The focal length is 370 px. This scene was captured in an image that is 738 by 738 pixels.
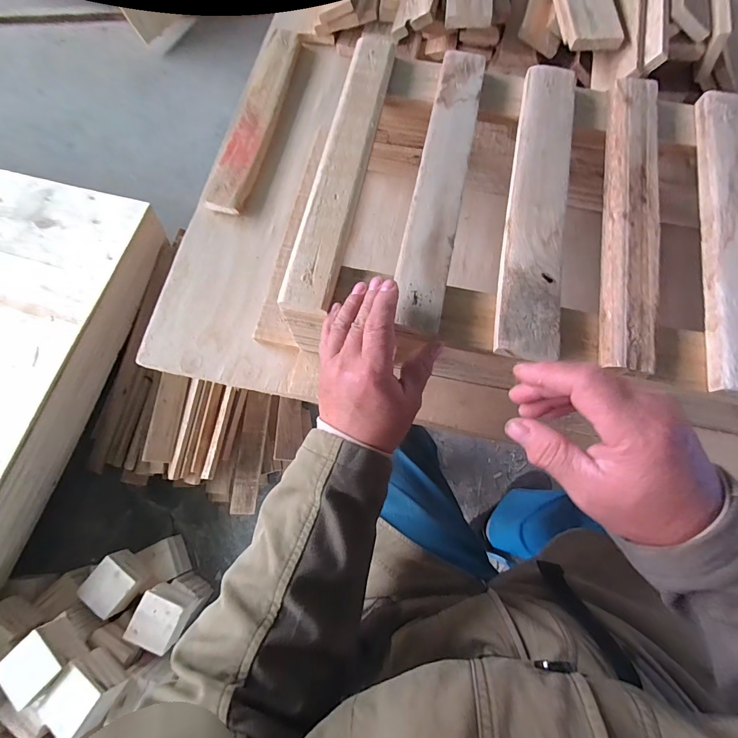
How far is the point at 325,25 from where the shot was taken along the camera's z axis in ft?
1.921

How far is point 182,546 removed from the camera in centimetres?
96.3

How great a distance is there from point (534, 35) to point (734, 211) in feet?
1.206

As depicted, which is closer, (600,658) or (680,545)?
(680,545)

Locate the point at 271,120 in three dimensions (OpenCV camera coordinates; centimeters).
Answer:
(-15.0, -38.4, 56.5)

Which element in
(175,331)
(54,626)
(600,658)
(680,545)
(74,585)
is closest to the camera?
(680,545)

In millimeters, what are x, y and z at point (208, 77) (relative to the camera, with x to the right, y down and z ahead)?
(-678, -1233, 1550)

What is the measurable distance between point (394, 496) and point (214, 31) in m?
2.225

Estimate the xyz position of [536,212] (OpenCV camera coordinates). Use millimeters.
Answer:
(168, -158, 367)

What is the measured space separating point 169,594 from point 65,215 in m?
1.039

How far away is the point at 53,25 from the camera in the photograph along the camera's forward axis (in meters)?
1.767

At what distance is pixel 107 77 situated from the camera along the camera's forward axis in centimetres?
158.1

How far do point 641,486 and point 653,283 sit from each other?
239 millimetres

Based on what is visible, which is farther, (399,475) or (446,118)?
(399,475)

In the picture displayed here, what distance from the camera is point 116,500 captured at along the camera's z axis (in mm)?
1047

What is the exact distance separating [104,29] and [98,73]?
298mm

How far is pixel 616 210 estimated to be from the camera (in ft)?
1.221

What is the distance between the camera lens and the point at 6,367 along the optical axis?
0.875 m

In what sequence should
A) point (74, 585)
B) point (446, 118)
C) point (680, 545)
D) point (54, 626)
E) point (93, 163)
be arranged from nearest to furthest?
point (680, 545)
point (446, 118)
point (54, 626)
point (74, 585)
point (93, 163)

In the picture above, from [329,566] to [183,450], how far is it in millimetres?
770

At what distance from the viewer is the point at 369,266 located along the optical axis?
0.512 meters

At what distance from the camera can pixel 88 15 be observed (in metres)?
1.746

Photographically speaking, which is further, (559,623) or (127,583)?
(127,583)
